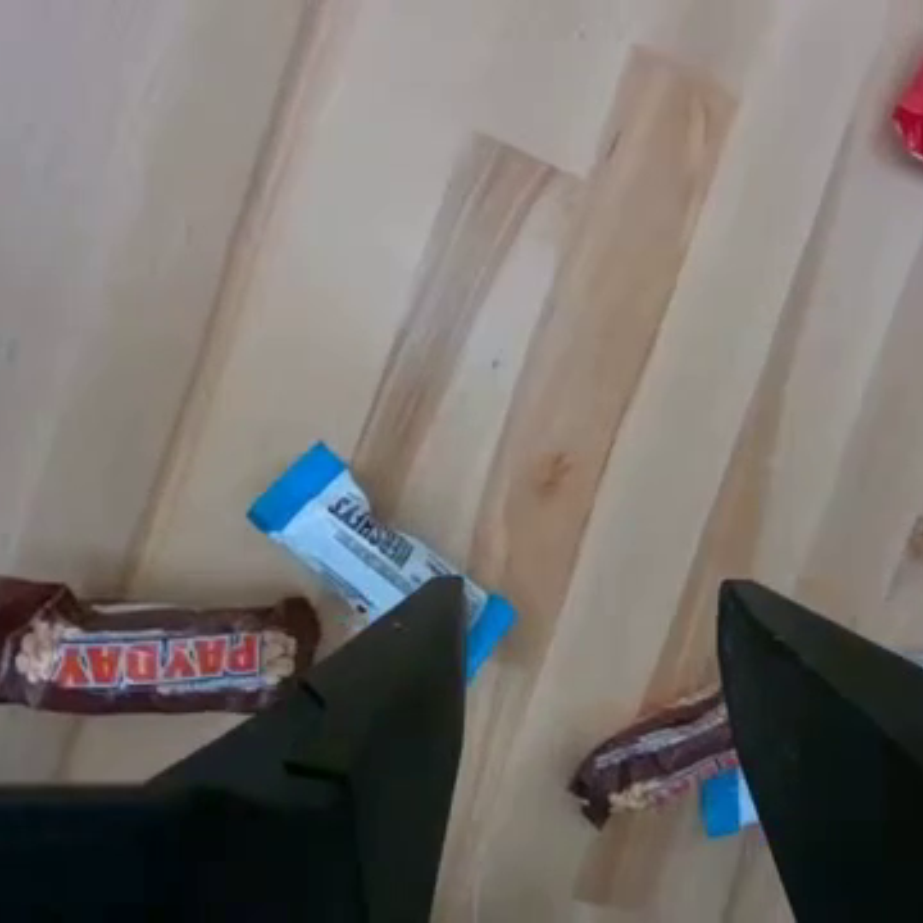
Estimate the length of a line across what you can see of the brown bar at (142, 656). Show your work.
Actual size ≈ 3.2 cm
Endpoints: (138, 714), (146, 604)
Size in pixels = √((146 − 138)² + (714 − 604)²) = 110 px
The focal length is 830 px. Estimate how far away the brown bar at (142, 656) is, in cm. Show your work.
Depth = focal length × actual size / size in pixels = 830 × 3.2 / 110 = 24.1 cm
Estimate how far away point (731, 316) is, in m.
0.30
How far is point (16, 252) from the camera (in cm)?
23.7
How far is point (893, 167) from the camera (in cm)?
30.9
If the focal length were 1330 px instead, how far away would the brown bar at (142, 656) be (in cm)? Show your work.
Depth = focal length × actual size / size in pixels = 1330 × 3.2 / 110 = 38.7 cm
